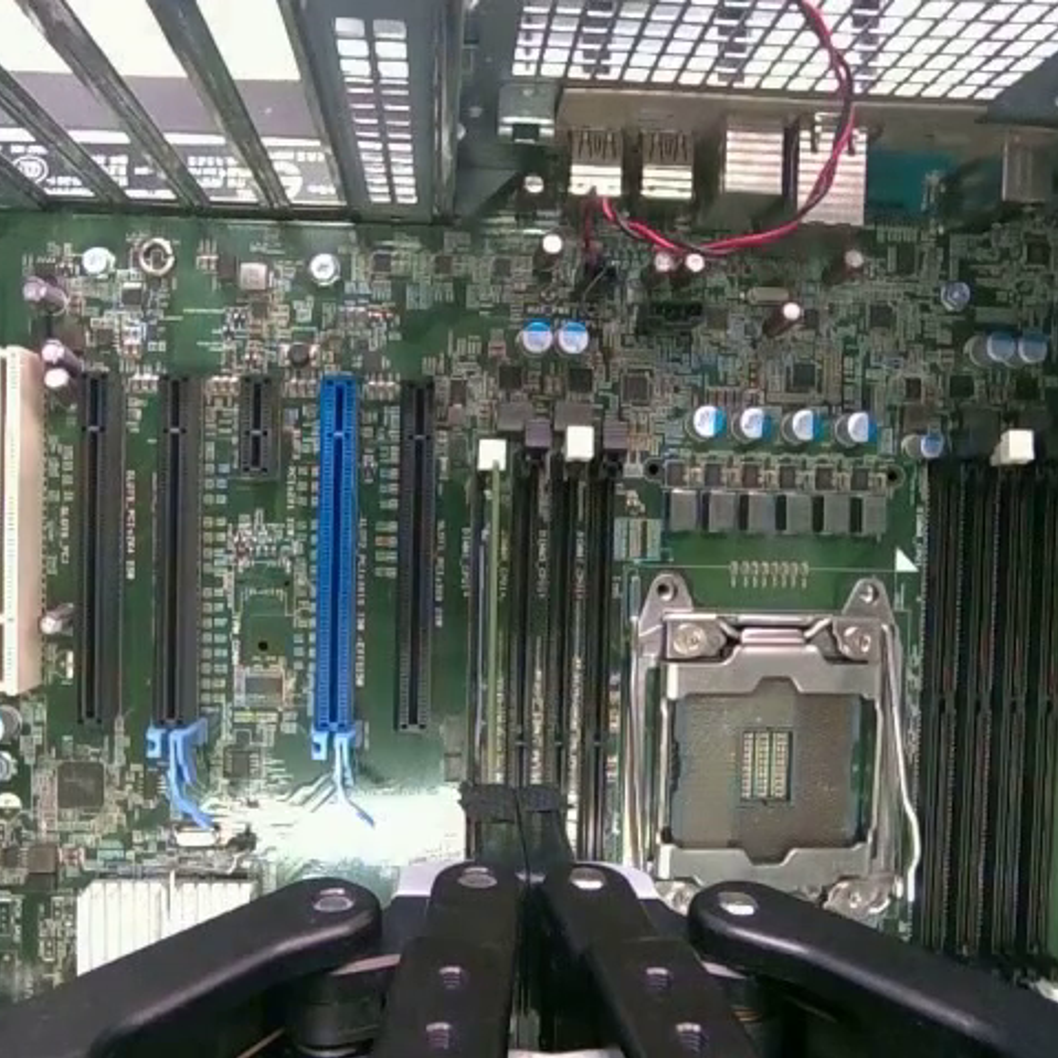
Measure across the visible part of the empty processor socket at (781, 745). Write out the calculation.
Real size ≈ 7.8 cm
Endpoints: (625, 740), (905, 749)
Size in the image = √((905 − 625)² + (749 − 740)²) = 280 px
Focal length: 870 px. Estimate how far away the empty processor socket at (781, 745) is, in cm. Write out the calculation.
Distance from the camera = focal length × real size / size in the image = 870 × 7.8 / 280 = 24.2 cm
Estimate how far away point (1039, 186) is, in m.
0.21
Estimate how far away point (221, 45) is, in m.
0.15
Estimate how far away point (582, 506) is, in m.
0.23
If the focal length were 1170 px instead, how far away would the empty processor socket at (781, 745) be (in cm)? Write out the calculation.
Distance from the camera = focal length × real size / size in the image = 1170 × 7.8 / 280 = 32.6 cm
